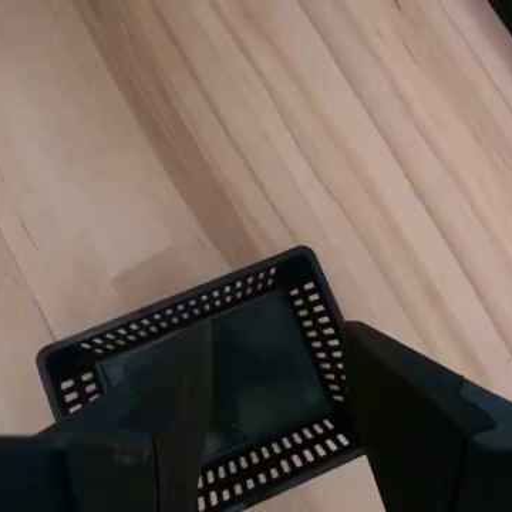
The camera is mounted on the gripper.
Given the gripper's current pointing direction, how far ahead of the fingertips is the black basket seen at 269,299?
Around 17.3 cm to go.
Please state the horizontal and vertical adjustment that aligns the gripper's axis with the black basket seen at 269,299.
Move 0.9 cm to the right and 7.3 cm down.
